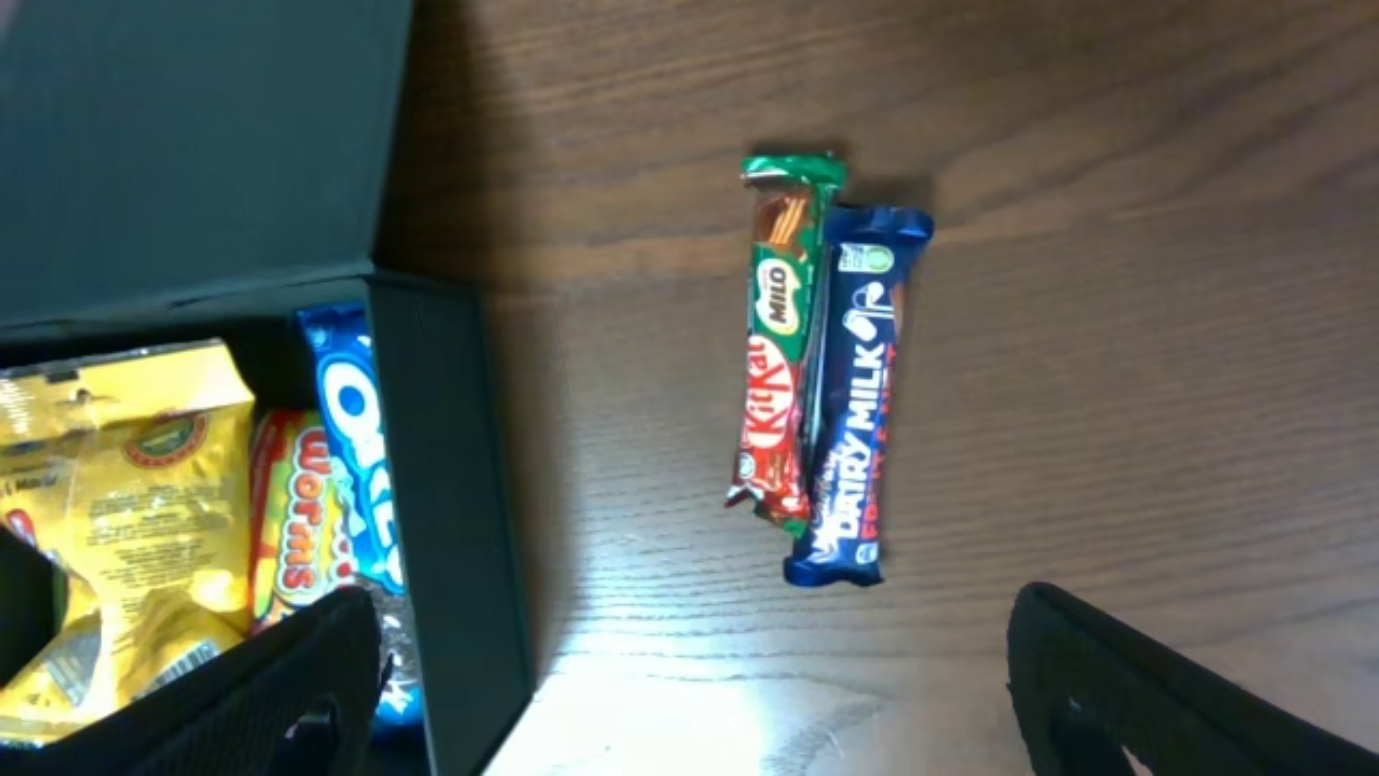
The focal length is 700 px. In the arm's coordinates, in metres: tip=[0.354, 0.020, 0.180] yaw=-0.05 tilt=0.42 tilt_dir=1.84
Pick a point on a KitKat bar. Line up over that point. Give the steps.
KitKat bar: at (798, 182)
Where the gripper would land: (747, 466)
Offset right in the picture ≈ 0.018 m
Offset up in the picture ≈ 0.105 m
Picture right, in the arm's axes = (cos(yaw), sin(yaw)) = (cos(-0.05), sin(-0.05)) = (0.999, -0.050)
Picture up, in the arm's axes = (-sin(yaw), cos(yaw)) = (0.050, 0.999)
Move = offset right × picture right + offset up × picture up = 0.018 × (0.999, -0.050) + 0.105 × (0.050, 0.999) = (0.023, 0.104) m
Target = tip + move = (0.354, 0.020) + (0.023, 0.104) = (0.377, 0.124) m
Distance to move = √(0.023² + 0.104²) = 0.107 m
Lined up before the move (within 0.02 m)? 0.107 ≥ 0.02, so no
